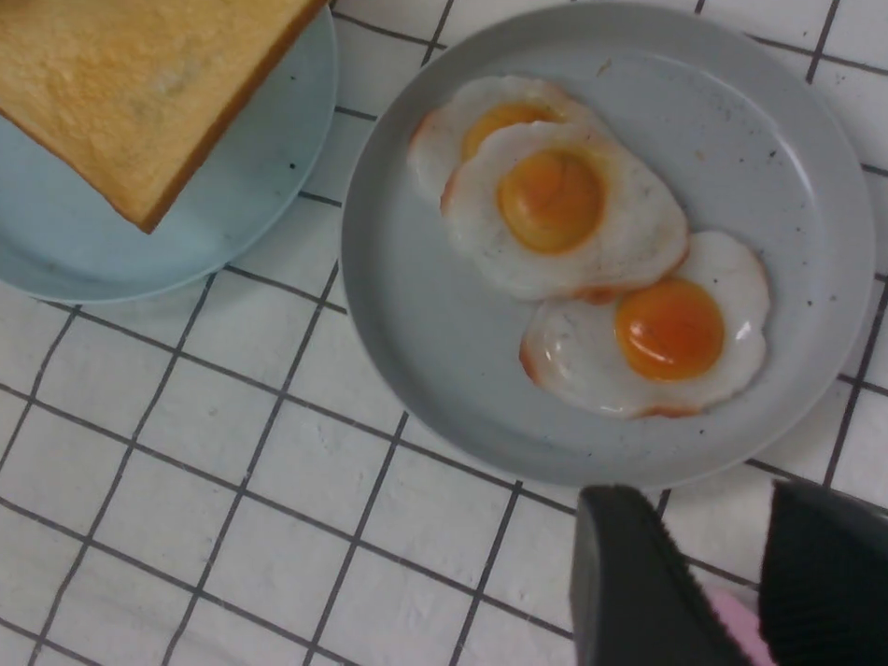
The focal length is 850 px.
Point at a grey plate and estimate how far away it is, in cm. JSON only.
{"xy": [705, 106], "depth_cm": 32.9}
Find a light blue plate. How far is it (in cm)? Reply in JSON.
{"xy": [24, 219], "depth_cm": 36.7}
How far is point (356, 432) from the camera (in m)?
0.323
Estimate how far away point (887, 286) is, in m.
0.305
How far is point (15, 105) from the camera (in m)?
0.321
